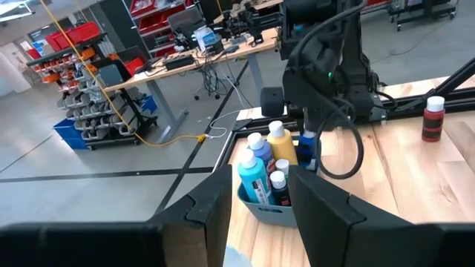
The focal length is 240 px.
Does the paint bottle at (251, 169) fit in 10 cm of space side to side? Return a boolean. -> true
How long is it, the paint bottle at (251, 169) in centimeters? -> 10.8 cm
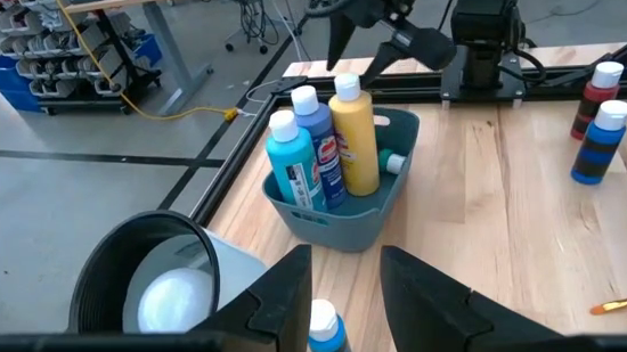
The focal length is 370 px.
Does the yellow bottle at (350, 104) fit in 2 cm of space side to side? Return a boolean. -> false
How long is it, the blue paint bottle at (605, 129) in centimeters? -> 10.1 cm
